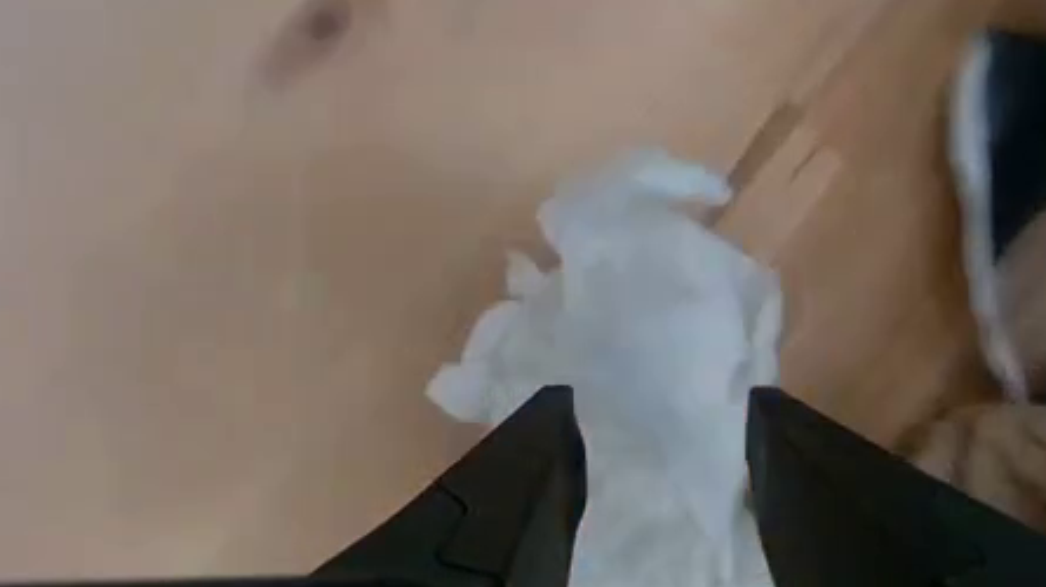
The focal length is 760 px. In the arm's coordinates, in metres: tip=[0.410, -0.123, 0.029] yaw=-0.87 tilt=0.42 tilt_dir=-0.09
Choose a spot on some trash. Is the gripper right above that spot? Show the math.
Trash: pixel (642, 325)
Spot straight below the gripper: (621, 396)
Gap right in the picture ≈ 0.004 m
Gap up in the picture ≈ 0.012 m
Picture right, in the arm's axes = (cos(yaw), sin(yaw)) = (cos(-0.87), sin(-0.87)) = (0.645, -0.764)
Picture up, in the arm's axes = (-sin(yaw), cos(yaw)) = (0.764, 0.645)
Move = gap right × picture right + gap up × picture up = 0.004 × (0.645, -0.764) + 0.012 × (0.764, 0.645) = (0.012, 0.005) m
New position = tip + move = (0.410, -0.123) + (0.012, 0.005) = (0.422, -0.118) m
Distance to move = √(0.012² + 0.005²) = 0.013 m
Lined up (within 0.02 m)? 0.013 < 0.02, so yes
